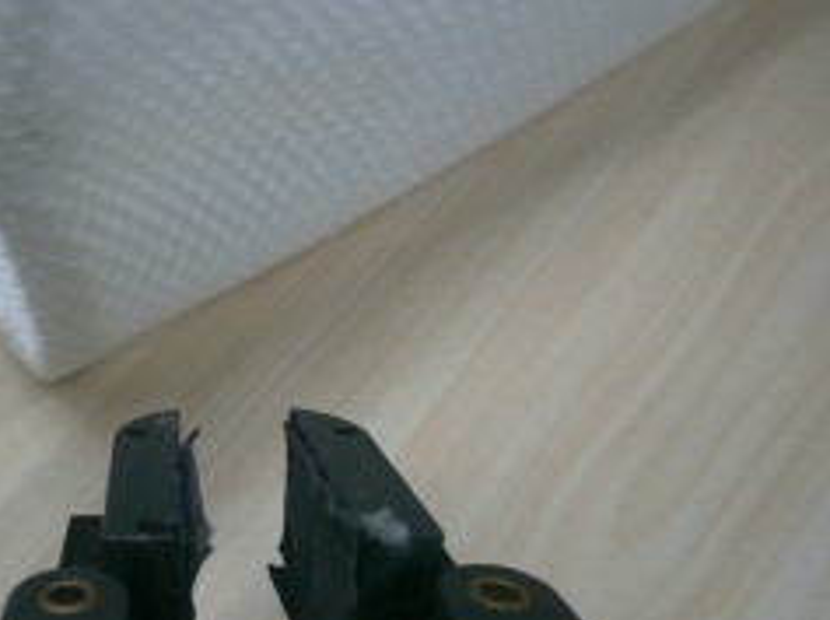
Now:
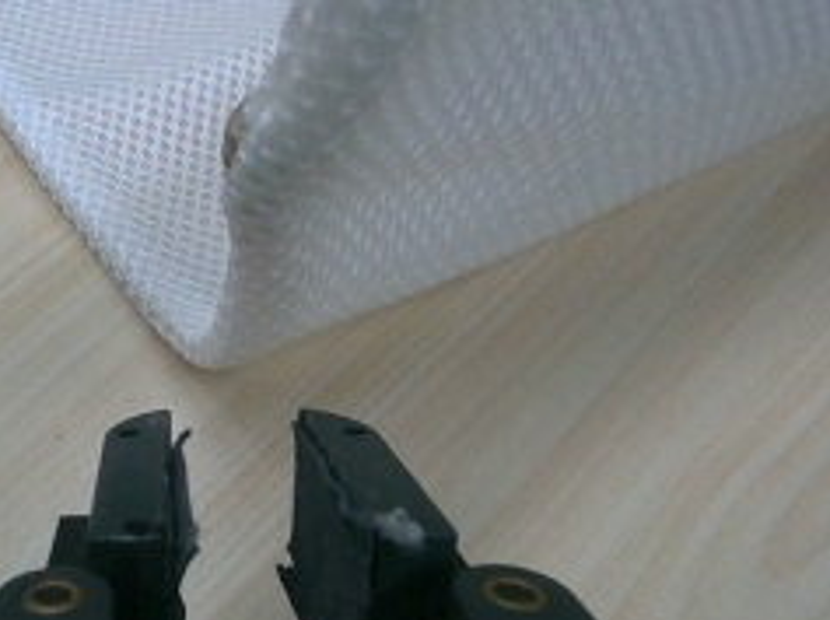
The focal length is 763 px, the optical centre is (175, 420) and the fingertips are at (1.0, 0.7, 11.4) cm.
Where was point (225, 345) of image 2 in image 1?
[51, 351]
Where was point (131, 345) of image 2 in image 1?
out of view
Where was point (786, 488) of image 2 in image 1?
[634, 457]
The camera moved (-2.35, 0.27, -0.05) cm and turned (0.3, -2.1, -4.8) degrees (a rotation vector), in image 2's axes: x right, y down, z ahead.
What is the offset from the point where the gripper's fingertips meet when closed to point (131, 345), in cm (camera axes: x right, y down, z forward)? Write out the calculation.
Match in image 1: out of view, so can't triangulate
Depth: about 17.3 cm
Right of the camera = (x - centre x) * depth / focal length = (131 - 175) * 17.3 / 763 = -1.0 cm
Down from the camera = (y - centre y) * depth / focal length = (345 - 420) * 17.3 / 763 = -1.7 cm
Offset = (right, down, depth) - fingertips = (-1.0, -1.7, 17.3) - (1.0, 0.7, 11.4) = (-2.0, -2.4, 5.9) cm
Between the fingers? no
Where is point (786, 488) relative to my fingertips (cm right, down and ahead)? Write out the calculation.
Match in image 1: (634, 457)
Lens distortion: small
Corrected for the turn = (634, 457) rotated by (-0.3, 2.1, 4.8) degrees = (668, 502)
Parallax in x = 668 - 786 = -118 px
Pixels from centre = 668 - 175 = 493 px
Depth = (focal length * move right - pixels from centre * move ahead) / parallax = (763 * (-2.35) - 493 * (-0.05)) / (-118) = (-1793.05 - (-24.65)) / (-118) = -1768.4 / (-118) = 15.0 cm
Right of the camera: about 12.2 cm
Down from the camera: about 1.4 cm
Offset = (right, down, depth) - fingertips = (12.2, 1.4, 15.0) - (1.0, 0.7, 11.4) = (11.2, 0.7, 3.6) cm
Between the fingers? no
